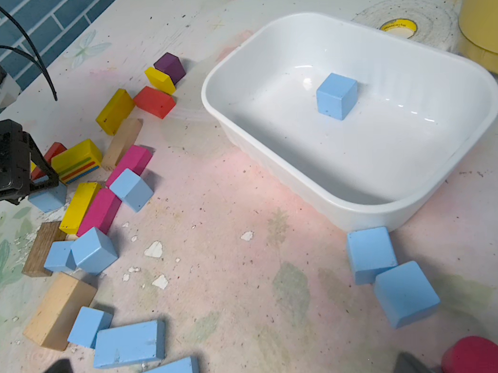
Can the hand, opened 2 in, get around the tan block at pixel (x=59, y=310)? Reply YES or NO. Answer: YES
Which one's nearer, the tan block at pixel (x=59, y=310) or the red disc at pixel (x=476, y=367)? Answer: The red disc, by the look of it.
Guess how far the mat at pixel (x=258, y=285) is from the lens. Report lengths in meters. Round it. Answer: The camera is 0.29 m from the mat at pixel (x=258, y=285).
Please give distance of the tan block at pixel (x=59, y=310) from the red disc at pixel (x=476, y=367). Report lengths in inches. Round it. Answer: Just about 13 in.
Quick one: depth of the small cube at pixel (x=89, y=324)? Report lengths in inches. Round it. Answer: 12 in.
